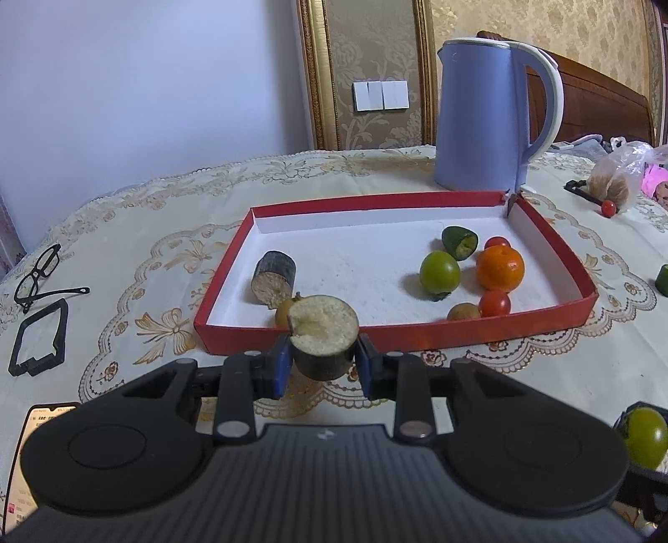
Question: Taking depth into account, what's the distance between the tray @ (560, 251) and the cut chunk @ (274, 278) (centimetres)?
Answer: 26.9 cm.

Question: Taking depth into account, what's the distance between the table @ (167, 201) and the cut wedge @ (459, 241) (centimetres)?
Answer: 48.8 cm.

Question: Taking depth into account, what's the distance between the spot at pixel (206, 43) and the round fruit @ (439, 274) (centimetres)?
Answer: 92.3 cm.

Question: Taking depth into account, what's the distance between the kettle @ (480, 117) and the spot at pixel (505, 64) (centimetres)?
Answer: 8.9 cm.

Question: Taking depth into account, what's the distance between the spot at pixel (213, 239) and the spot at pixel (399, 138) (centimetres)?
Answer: 75.1 cm.

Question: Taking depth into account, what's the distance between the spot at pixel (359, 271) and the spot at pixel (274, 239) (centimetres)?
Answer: 11.5 cm.

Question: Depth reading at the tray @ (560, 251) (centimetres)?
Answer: 23.8 cm.

